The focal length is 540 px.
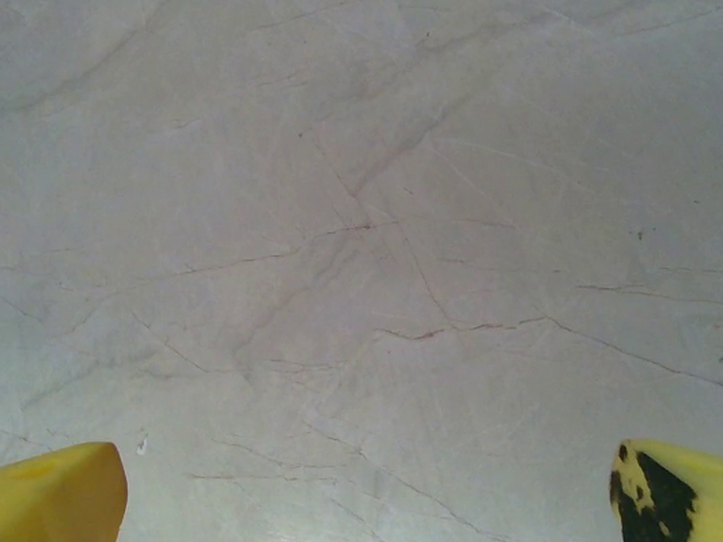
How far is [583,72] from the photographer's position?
0.204m

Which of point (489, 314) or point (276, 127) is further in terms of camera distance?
point (276, 127)

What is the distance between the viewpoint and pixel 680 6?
0.193 meters

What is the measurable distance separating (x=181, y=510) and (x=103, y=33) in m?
0.277

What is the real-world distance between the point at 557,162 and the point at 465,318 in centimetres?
7.0

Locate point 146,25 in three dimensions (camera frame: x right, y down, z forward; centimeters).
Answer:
(-12.5, -14.3, 30.6)

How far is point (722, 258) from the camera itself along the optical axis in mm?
178

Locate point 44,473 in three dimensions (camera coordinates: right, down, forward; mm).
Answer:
(-47, 30, 78)

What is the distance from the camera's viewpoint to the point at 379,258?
0.229m

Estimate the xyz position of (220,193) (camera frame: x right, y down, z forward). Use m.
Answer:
(-0.071, -0.039, 0.268)

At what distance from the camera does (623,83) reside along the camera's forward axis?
198 millimetres

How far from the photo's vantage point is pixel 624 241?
7.53 inches

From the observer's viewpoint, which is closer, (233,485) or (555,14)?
(555,14)

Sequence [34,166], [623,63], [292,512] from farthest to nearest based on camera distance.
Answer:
1. [34,166]
2. [292,512]
3. [623,63]

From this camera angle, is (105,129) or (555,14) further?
(105,129)

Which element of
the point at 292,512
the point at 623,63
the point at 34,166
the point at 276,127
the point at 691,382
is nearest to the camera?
the point at 691,382

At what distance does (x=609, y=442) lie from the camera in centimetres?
18.5

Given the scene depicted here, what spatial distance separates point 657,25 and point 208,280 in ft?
0.719

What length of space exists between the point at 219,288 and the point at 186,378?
0.047 meters

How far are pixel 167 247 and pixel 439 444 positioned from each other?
16.9 cm

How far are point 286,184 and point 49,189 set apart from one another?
16.9 centimetres

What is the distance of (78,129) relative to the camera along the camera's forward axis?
1.043ft

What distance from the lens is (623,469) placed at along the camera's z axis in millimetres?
90
